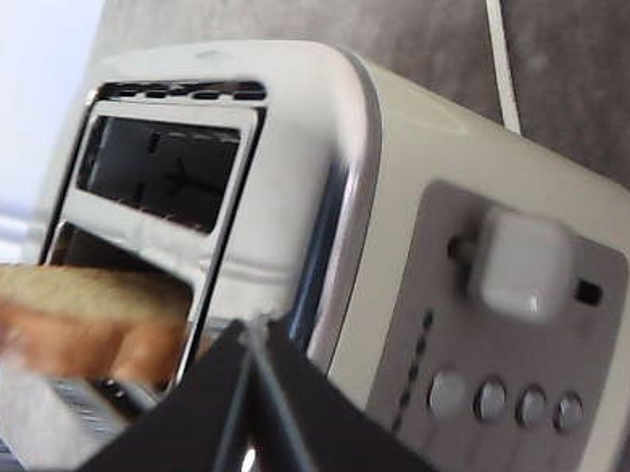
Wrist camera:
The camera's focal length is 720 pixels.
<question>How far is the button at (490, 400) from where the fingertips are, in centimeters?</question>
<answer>~12.4 centimeters</answer>
